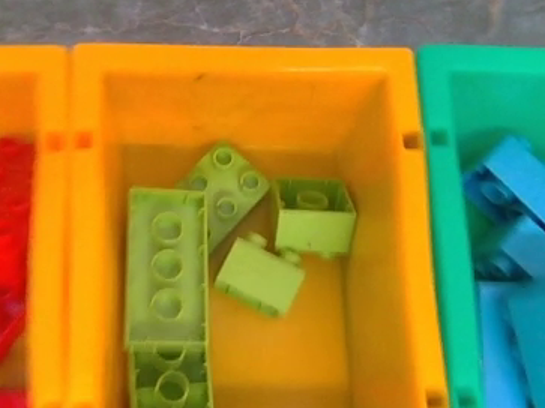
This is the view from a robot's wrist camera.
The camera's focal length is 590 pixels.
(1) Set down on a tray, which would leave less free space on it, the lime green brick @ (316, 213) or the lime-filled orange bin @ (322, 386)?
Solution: the lime-filled orange bin
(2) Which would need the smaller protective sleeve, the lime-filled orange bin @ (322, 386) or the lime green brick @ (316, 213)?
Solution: the lime green brick
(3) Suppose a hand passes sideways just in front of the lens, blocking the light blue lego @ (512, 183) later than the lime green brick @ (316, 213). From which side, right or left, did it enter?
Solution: left
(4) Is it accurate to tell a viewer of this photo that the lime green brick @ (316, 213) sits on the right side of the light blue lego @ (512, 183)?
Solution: no
